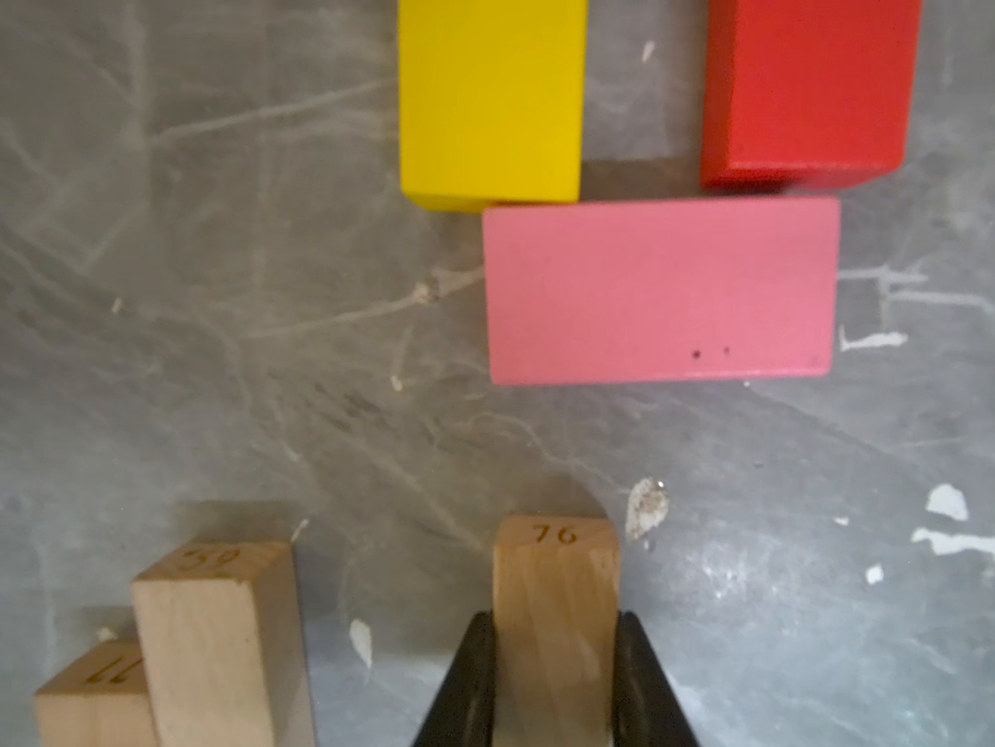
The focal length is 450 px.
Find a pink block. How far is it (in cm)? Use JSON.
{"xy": [632, 291], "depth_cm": 7.6}
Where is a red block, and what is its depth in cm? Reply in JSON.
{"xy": [809, 64], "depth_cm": 7.1}
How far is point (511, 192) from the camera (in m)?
0.074
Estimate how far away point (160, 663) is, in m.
0.091
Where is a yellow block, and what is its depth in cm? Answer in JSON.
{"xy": [491, 56], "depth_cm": 7.1}
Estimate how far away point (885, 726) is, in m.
0.106
